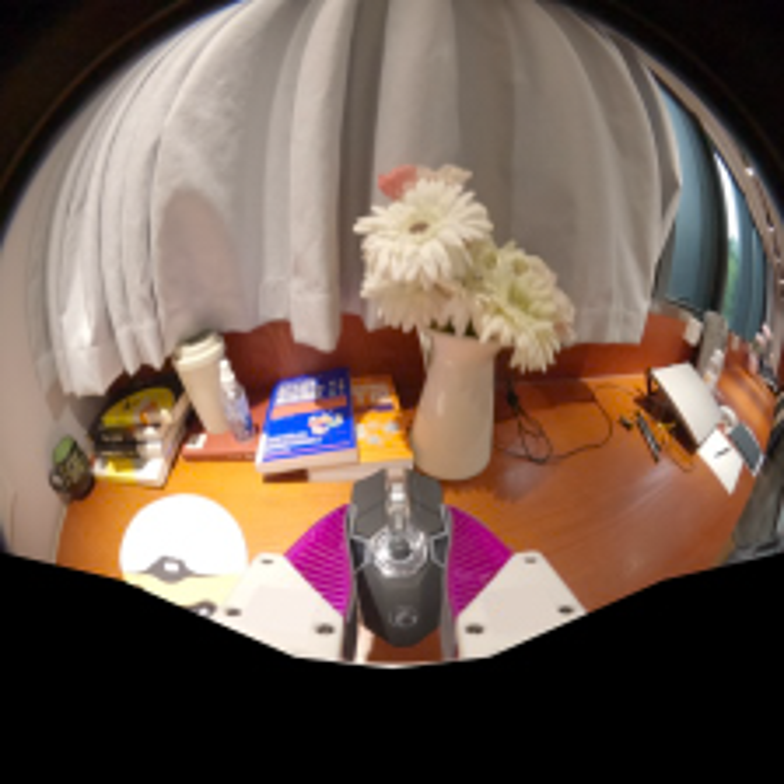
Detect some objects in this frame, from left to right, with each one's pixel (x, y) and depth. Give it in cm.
white paper cup: [197, 362], 37.6 cm
clear spray bottle: [236, 404], 41.2 cm
blue book: [309, 421], 44.8 cm
pink flower: [404, 176], 25.5 cm
white flower: [404, 306], 29.4 cm
white flower: [421, 239], 22.7 cm
white flower vase: [453, 428], 39.5 cm
white flower: [460, 309], 25.7 cm
white flower: [523, 306], 26.2 cm
black cable: [530, 428], 52.3 cm

